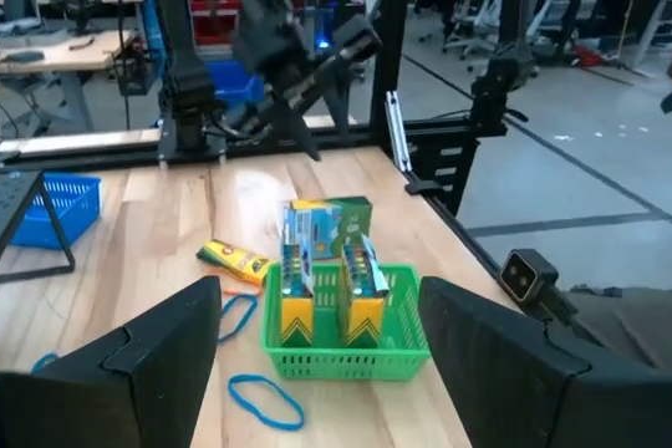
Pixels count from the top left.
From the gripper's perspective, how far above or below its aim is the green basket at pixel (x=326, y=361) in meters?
down by 0.175
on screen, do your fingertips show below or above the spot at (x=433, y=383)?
above
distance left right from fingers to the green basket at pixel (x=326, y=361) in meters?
right by 0.024
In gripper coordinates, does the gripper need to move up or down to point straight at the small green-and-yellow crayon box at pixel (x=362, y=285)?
down
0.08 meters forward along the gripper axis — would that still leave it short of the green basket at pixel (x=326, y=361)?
yes
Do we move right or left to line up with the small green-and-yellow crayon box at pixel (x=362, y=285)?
right
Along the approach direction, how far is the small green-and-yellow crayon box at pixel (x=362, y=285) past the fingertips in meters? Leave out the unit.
0.202
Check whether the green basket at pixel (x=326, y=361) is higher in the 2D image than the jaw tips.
no
